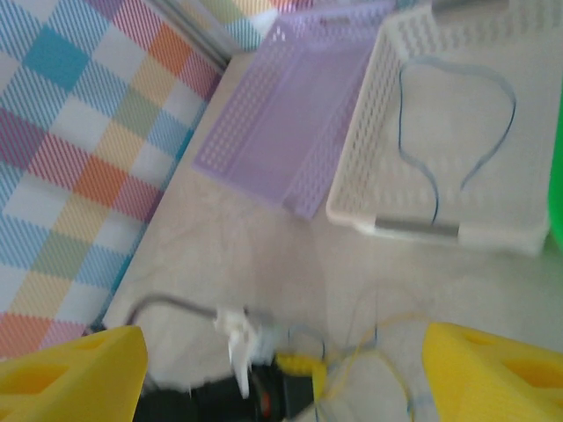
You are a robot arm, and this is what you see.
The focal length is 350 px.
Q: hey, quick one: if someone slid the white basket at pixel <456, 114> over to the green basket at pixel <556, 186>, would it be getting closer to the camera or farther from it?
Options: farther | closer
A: closer
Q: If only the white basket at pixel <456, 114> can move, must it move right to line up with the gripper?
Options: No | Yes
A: No
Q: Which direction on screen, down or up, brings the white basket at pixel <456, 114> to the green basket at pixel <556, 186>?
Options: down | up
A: down
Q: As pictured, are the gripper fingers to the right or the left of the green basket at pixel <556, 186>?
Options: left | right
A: left
